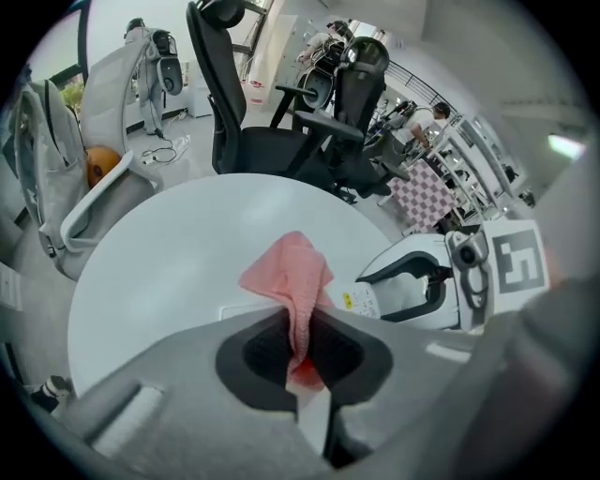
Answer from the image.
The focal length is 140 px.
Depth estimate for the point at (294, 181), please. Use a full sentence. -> Looking through the camera, the point at (294, 181) is about 8.9 inches away.
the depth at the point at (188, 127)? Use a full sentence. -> The camera is separated from the point at (188, 127) by 52.1 inches.
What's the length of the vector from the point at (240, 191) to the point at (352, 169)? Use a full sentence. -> The Euclidean distance from the point at (240, 191) to the point at (352, 169) measures 31.3 inches.
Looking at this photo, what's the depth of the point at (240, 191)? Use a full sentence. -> The image puts the point at (240, 191) at a depth of 7.0 inches.
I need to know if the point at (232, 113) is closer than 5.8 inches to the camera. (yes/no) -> no
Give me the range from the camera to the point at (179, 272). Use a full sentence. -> The image puts the point at (179, 272) at a depth of 4.3 inches.
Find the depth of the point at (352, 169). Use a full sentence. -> The distance from the camera to the point at (352, 169) comes out to 30.4 inches.
